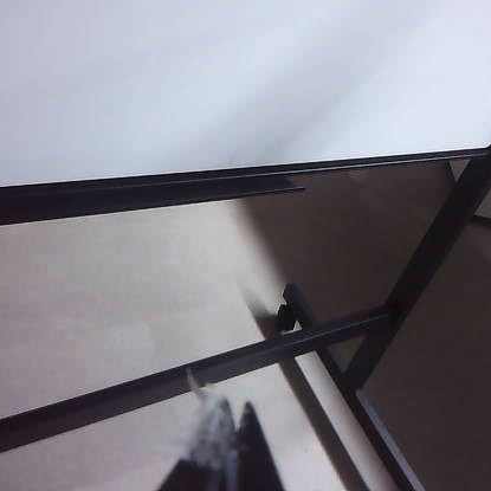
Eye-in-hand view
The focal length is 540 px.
gripper approach distance the whiteboard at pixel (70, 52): 12in
required lateral move for the whiteboard: Left
